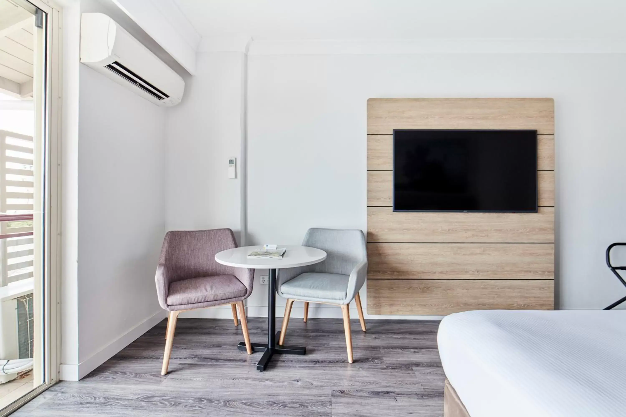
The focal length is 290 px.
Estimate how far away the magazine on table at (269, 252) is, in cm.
205.5
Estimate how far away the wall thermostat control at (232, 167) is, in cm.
261.1
